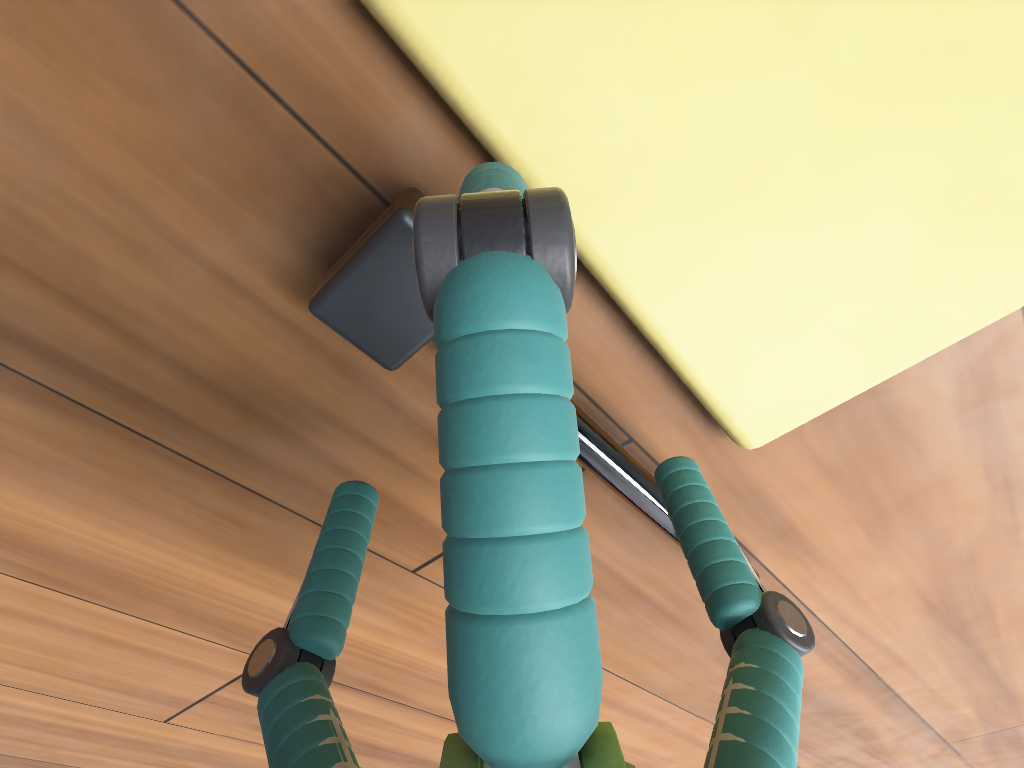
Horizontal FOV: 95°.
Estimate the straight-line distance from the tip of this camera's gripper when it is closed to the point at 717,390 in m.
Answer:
0.072

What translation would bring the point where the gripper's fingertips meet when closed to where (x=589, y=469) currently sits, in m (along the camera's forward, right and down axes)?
(0.043, 0.029, 0.025)

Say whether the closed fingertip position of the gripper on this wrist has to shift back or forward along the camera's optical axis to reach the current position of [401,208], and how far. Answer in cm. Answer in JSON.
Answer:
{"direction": "back", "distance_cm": 2.2}

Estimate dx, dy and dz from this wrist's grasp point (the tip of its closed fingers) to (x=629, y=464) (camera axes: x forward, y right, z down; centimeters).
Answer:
(4.5, 4.4, 2.3)

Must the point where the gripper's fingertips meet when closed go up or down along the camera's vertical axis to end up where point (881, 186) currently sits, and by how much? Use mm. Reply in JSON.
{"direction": "up", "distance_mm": 57}

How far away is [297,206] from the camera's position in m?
0.128

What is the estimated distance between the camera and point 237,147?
0.119 meters

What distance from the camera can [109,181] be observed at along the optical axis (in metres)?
0.122

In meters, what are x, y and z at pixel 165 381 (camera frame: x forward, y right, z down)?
(0.160, -0.117, -0.001)

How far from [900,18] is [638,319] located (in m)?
0.083

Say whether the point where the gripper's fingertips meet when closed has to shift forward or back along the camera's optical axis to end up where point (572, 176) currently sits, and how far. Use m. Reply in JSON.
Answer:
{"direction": "back", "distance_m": 0.019}

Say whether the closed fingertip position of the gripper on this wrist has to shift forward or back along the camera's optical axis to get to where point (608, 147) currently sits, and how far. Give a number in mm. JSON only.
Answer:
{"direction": "back", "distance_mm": 22}

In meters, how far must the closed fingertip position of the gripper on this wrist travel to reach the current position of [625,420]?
0.066

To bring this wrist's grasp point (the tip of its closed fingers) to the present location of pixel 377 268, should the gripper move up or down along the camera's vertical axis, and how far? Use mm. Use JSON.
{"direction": "up", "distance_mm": 35}

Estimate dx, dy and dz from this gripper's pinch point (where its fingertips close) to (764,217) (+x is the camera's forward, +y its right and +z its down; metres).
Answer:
(-0.011, 0.065, -0.050)

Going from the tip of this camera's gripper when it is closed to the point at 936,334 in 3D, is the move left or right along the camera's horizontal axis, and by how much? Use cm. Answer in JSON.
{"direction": "right", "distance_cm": 13.2}

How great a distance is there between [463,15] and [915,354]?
0.535 feet

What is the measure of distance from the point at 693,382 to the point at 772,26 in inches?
3.67

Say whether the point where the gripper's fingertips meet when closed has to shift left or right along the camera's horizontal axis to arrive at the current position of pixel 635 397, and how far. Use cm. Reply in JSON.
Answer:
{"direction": "right", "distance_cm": 4.6}

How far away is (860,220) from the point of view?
0.406 ft
